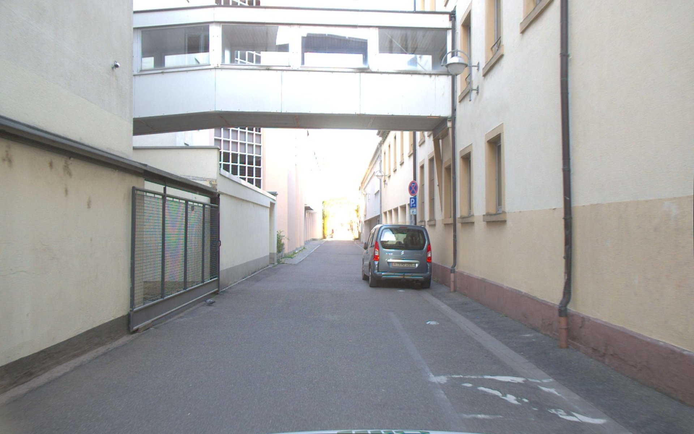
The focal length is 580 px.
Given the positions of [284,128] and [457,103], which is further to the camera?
[284,128]

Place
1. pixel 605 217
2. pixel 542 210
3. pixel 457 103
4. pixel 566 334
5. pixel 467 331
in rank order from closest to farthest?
pixel 605 217
pixel 566 334
pixel 542 210
pixel 467 331
pixel 457 103

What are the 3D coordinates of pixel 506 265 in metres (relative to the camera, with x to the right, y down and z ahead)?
(2.91, 0.93, 11.06)

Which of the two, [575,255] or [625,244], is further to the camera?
[575,255]

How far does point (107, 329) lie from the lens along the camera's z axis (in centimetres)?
741

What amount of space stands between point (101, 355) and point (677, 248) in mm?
6400

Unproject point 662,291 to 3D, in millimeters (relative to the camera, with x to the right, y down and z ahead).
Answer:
(2978, 718, 5621)

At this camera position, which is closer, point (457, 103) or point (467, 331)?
point (467, 331)

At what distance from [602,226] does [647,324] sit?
4.52ft

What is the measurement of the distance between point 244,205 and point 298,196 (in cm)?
2410

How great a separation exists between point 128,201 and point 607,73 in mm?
6393

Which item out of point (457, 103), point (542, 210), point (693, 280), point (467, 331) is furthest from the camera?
point (457, 103)

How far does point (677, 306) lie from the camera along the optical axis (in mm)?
5358

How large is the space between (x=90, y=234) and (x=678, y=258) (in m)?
6.26

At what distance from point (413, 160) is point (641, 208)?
19.4 m

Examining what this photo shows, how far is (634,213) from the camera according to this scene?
6.14 meters

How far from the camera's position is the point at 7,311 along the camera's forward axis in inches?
204

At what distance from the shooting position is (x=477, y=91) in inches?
518

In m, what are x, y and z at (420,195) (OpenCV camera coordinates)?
(2.67, -0.68, 22.82)

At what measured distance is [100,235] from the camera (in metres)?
7.21

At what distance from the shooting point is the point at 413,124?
1665cm

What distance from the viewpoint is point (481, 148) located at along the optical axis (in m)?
12.8

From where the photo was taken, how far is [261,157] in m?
32.7
